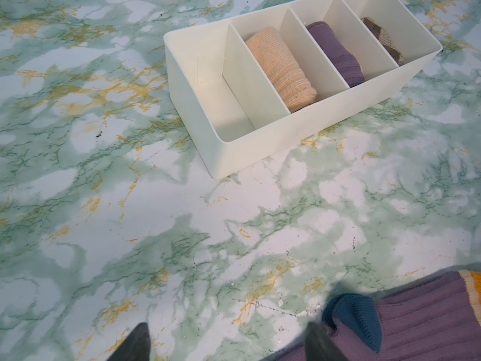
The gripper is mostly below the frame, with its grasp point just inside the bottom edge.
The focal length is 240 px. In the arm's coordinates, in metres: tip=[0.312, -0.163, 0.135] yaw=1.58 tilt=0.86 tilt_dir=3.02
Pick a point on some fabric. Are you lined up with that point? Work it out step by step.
Fabric: at (267, 46)
Spot straight below the gripper: (201, 316)
Offset right in the image ≈ 0.053 m
Offset up in the image ≈ 0.229 m
Image right, in the arm's axes = (cos(yaw), sin(yaw)) = (cos(1.58), sin(1.58)) = (-0.009, 1.000)
Image up, in the arm's axes = (-sin(yaw), cos(yaw)) = (-1.000, -0.009)
Move = offset right · image right + offset up · image up = 0.053 · (-0.009, 1.000) + 0.229 · (-1.000, -0.009) = (-0.229, 0.051) m
Goal = tip + move = (0.312, -0.163) + (-0.229, 0.051) = (0.083, -0.112) m
Distance to move = √((-0.229)² + 0.051²) = 0.235 m
Lined up (within 0.02 m)? 0.235 ≥ 0.02, so no
